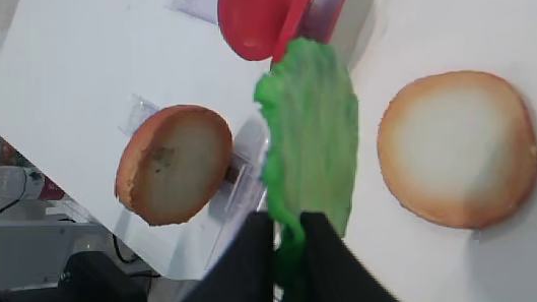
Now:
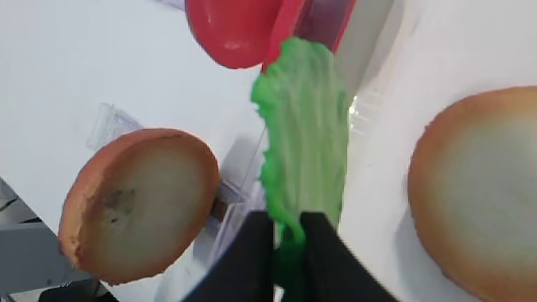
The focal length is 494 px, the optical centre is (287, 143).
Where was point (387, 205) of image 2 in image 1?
[362, 164]
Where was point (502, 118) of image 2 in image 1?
[442, 93]
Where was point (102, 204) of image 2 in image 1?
[151, 156]
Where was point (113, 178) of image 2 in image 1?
[158, 138]
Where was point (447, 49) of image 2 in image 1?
[406, 48]
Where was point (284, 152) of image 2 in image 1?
moved
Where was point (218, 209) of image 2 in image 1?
[231, 174]
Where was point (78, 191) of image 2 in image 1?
[133, 147]
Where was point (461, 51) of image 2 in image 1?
[416, 50]
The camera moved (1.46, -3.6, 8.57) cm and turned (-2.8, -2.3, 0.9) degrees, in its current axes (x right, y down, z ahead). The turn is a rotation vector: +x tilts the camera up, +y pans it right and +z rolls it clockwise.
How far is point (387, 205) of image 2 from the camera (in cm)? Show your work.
In image 1: (362, 164)
Lens distortion: small
With the camera's turn undone = (362, 164) rotated by (2.8, 2.3, -0.9) degrees = (382, 139)
Shift in y = 139 − 205 = -66 px
Pixels from centre = 139 − 143 = -4 px
Depth = (focal length × move down − pixels from centre × move ahead) ÷ shift = (494 × (-3.6) − (-4) × 8.57) ÷ (-66) = (-1778.4 − (-34.28)) ÷ (-66) = -1744.12 ÷ (-66) = 26.4 cm
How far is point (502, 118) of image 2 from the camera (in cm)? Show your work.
In image 1: (442, 93)
Lens distortion: small
With the camera's turn undone = (442, 93) rotated by (2.8, 2.3, -0.9) degrees = (464, 65)
Shift in y = 65 − 118 = -53 px
Pixels from centre = 65 − 143 = -78 px
Depth = (focal length × move down − pixels from centre × move ahead) ÷ shift = (494 × (-3.6) − (-78) × 8.57) ÷ (-53) = (-1778.4 − (-668.46)) ÷ (-53) = -1109.94 ÷ (-53) = 20.9 cm
